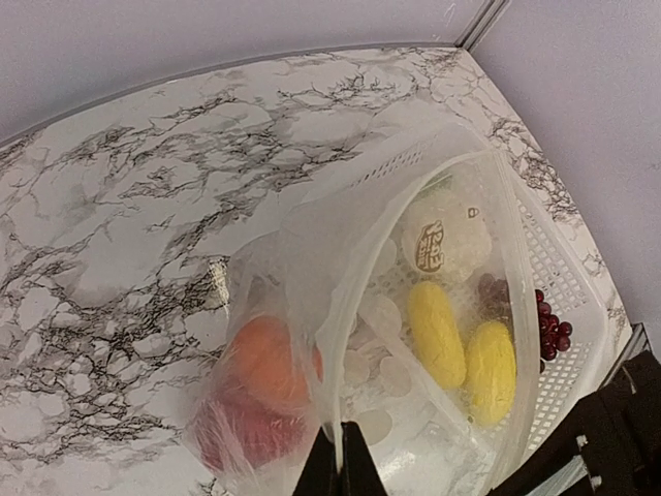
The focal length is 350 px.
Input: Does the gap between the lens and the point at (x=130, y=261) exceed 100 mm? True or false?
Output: True
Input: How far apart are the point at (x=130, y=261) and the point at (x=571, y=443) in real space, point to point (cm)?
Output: 38.7 cm
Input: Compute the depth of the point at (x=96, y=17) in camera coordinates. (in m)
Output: 0.276 m
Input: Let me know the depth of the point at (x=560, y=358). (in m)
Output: 0.362 m
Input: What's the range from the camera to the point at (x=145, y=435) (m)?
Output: 0.270 m
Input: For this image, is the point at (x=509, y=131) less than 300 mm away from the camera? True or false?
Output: False
